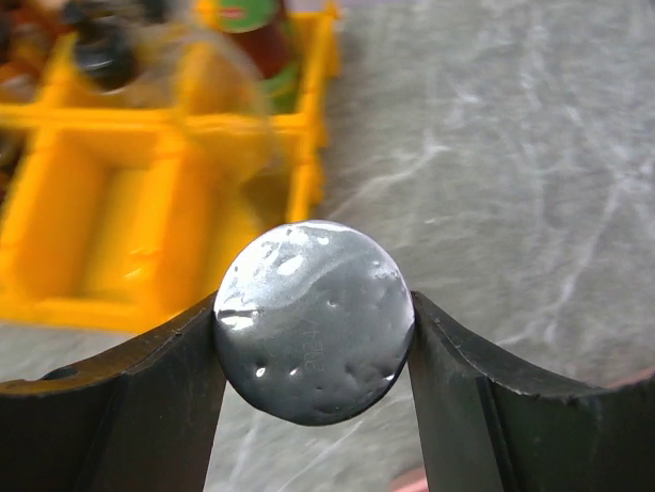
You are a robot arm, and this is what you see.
How far is it from the silver cap at pixel (316, 319) over to the spot at (204, 156)? A rough figure will do.
The real-world distance between the silver cap at pixel (316, 319) and the spot at (204, 156) is approximately 31 centimeters.
More than 90 centimeters between the camera and the spot at (65, 176)? True or false?
false
What's the 3D distance the spot at (65, 176) to the spot at (56, 343)? A rough figure will do.
The distance of the spot at (65, 176) from the spot at (56, 343) is about 15 centimeters.
how far away is the spot at (297, 356) from the camera in this shot
A rough figure will do.
Measured from the camera, the spot at (297, 356) is 11 centimeters away.
Which of these two is further from the camera: the spot at (204, 156), the silver cap at pixel (316, 319)?
Looking at the spot at (204, 156) and the silver cap at pixel (316, 319), the one further back is the spot at (204, 156).
What's the distance to the spot at (480, 136) from the camera position? A rough figure will do.
Measured from the camera, the spot at (480, 136) is 41 centimeters away.
